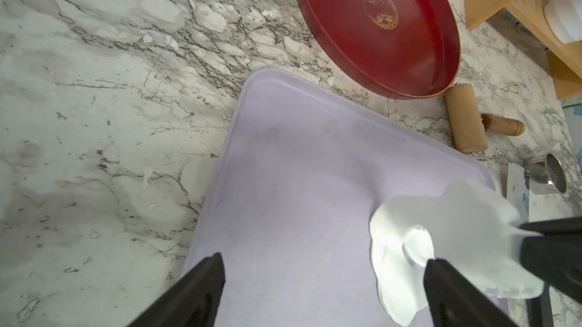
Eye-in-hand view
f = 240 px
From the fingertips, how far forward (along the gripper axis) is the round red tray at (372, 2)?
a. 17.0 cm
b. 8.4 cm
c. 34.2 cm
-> c. 34.2 cm
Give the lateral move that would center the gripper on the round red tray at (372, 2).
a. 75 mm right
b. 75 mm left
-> a. 75 mm right
